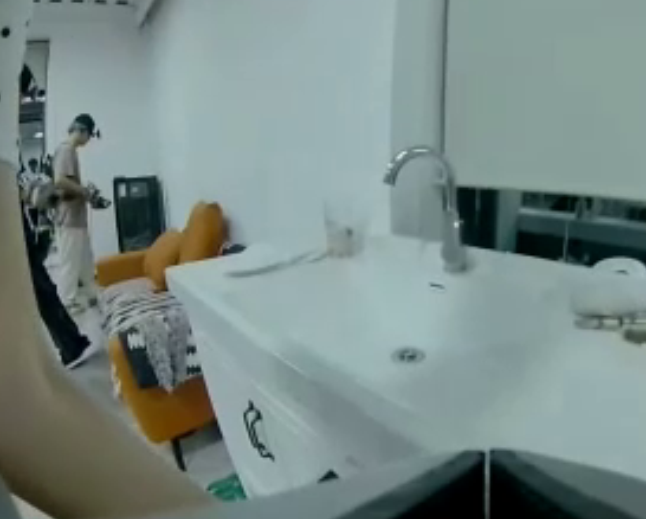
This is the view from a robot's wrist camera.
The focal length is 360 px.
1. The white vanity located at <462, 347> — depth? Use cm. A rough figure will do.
Approximately 46 cm.
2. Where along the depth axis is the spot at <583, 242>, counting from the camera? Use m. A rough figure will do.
Depth: 1.09 m.
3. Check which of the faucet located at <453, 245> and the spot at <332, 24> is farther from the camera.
Probably the spot at <332, 24>.
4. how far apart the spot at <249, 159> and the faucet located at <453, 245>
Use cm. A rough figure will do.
I get 118 cm.
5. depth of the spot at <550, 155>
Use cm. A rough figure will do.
That's 69 cm.
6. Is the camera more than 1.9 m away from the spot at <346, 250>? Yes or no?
no
